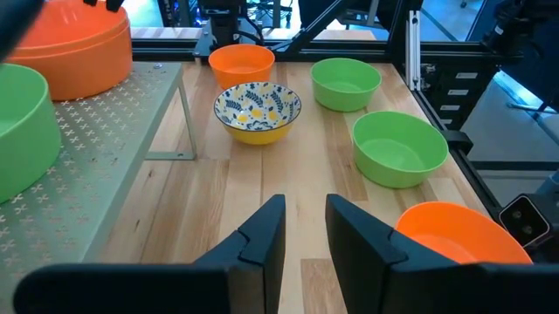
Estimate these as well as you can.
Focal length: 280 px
Sharing only one half of the picture, right or left, which half would mostly show the orange bowl at (445, 226)?
[A] right
[B] left
A
After spinning the image a half circle, would the orange bowl at (445, 226) lie right or left of centre?
[A] left
[B] right
A
